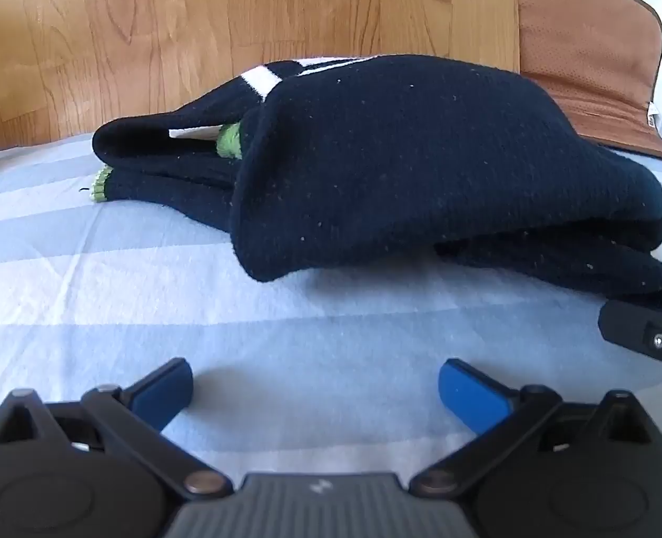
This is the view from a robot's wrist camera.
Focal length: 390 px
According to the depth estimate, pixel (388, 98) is 15.1 cm from the camera.
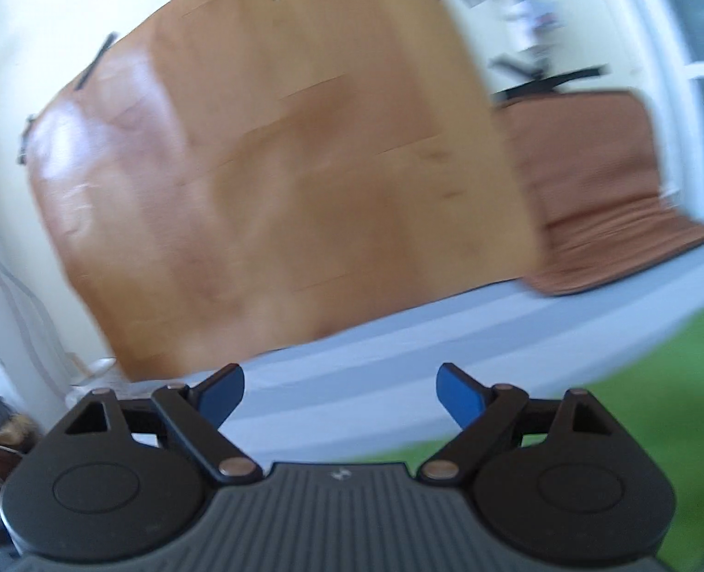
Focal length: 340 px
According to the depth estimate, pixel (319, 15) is 33.5 cm from the camera.
